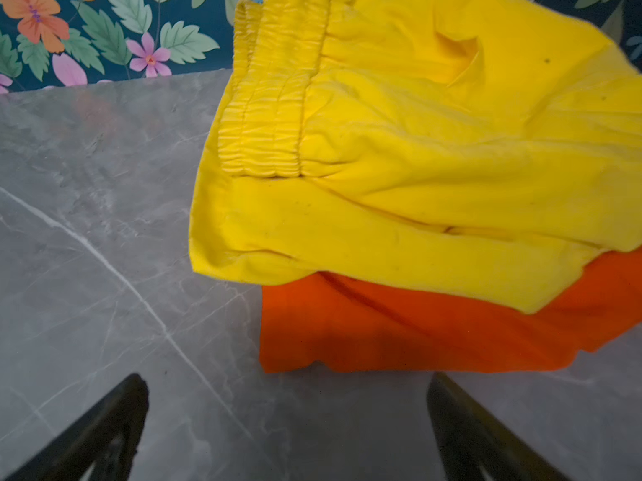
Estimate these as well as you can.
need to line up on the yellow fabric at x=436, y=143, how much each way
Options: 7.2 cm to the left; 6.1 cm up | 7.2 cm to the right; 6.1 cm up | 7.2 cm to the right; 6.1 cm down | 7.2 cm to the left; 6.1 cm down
7.2 cm to the right; 6.1 cm up

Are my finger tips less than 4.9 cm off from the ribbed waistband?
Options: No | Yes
No

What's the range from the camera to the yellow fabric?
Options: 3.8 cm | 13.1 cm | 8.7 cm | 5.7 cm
13.1 cm

